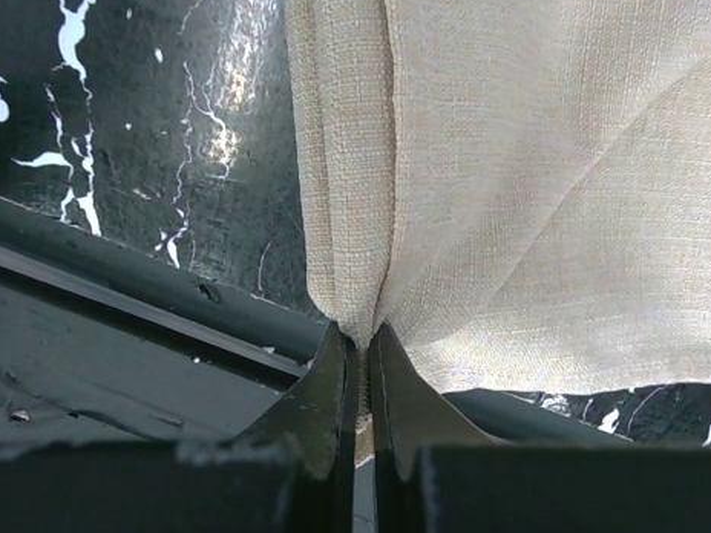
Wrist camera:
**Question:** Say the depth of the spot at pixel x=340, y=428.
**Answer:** 8.5 centimeters

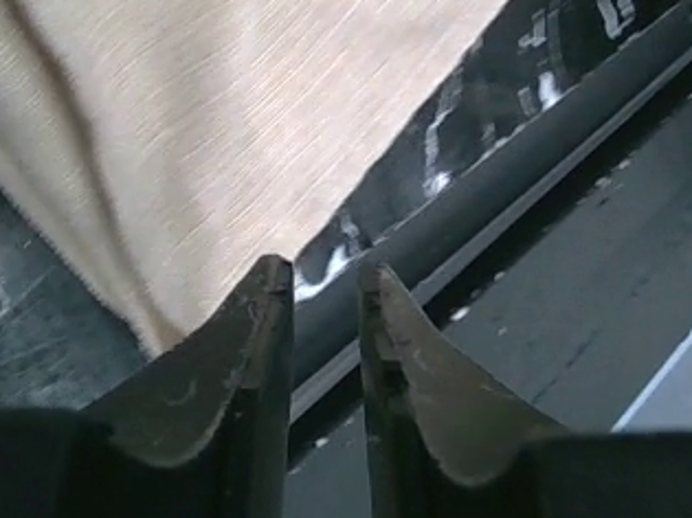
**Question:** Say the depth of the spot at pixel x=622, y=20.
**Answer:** 29.8 centimeters

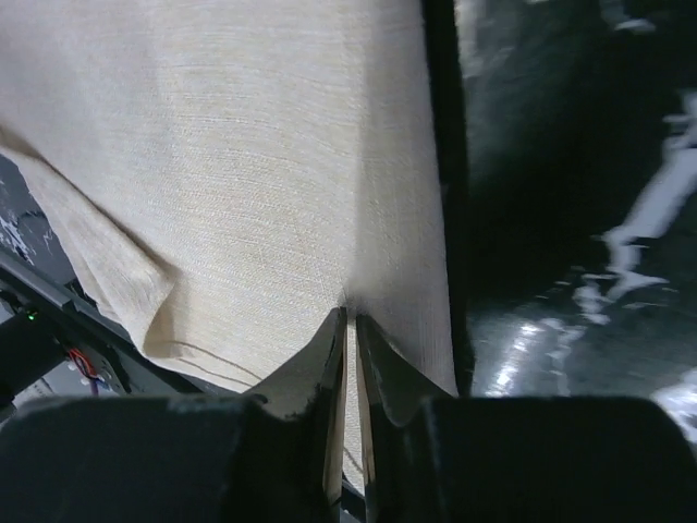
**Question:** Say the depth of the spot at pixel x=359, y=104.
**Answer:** 10.3 centimeters

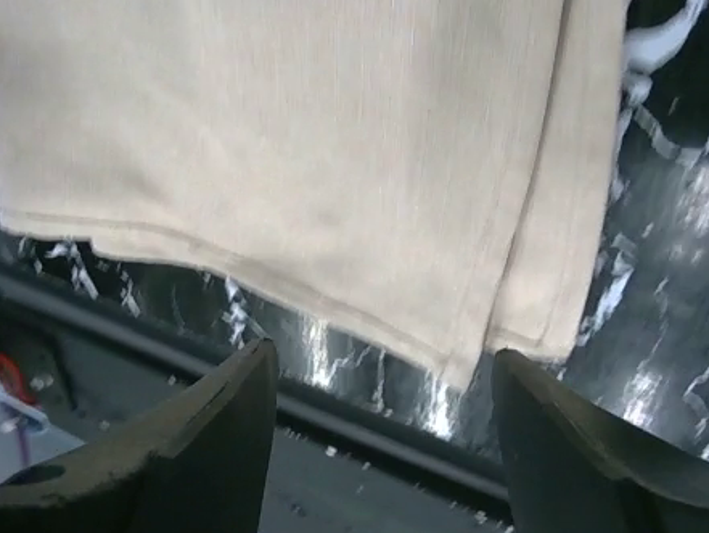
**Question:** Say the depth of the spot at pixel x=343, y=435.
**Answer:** 33.1 centimeters

